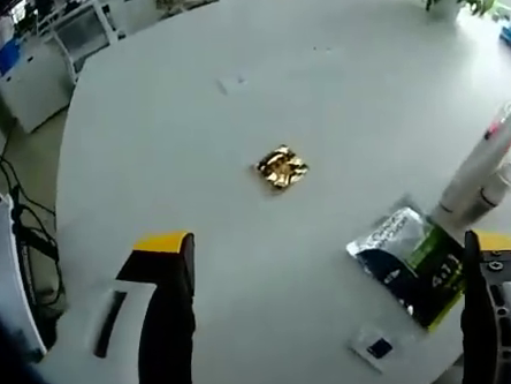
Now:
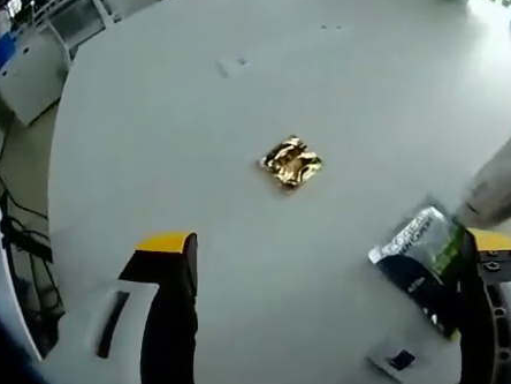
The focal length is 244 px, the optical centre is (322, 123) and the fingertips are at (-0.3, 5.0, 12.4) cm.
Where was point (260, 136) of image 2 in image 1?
[252, 145]
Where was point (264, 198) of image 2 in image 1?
[255, 199]
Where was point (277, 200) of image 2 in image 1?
[268, 200]
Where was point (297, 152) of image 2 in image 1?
[286, 159]
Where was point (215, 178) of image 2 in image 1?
[212, 181]
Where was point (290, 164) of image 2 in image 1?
[280, 169]
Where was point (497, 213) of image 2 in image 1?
[469, 212]
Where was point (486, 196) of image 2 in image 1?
[454, 196]
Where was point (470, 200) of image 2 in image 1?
[442, 200]
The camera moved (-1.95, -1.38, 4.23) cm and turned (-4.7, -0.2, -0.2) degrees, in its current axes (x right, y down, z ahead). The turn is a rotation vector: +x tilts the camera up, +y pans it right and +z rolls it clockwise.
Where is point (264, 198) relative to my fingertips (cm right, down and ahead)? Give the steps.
Same point in image 1: (255, 199)
Lens distortion: small
Without the rotation = (255, 199) rotated by (4.7, 0.2, 0.2) degrees = (257, 177)
Disparity in y = 177 - 198 = -21 px
Pixels from centre = 177 - 123 = 54 px
Depth = (focal length * move down - pixels from centre * move ahead) / disparity = (244 * (-1.38) - 54 * 4.23) / (-21) = (-336.72 - 228.42) / (-21) = -565.14 / (-21) = 26.9 cm
Right of the camera: about -6.9 cm
Down from the camera: about 8.7 cm
From the fingertips = (right, down, depth) - fingertips = (-6.9, 8.7, 26.9) - (-0.3, 5.0, 12.4) = (-6.6, 3.7, 14.5) cm
Between the fingers? no
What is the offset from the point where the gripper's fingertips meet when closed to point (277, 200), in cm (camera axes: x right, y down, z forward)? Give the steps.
Same point in image 1: (268, 200)
Lens distortion: too large to triangulate
Depth by eye: about 27.3 cm
Right of the camera: about -5.3 cm
Down from the camera: about 8.9 cm
From the fingertips = (right, down, depth) - fingertips = (-5.3, 8.9, 27.3) - (-0.3, 5.0, 12.4) = (-5.0, 3.9, 14.9) cm
Between the fingers? no
